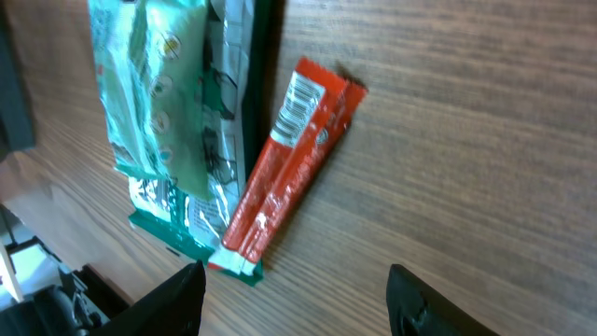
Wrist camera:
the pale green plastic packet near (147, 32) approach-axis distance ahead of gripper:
8 cm
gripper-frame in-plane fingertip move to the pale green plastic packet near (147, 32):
left by 7 cm and up by 7 cm
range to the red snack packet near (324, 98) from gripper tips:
8 cm
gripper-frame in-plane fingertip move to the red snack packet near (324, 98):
right by 1 cm and up by 4 cm
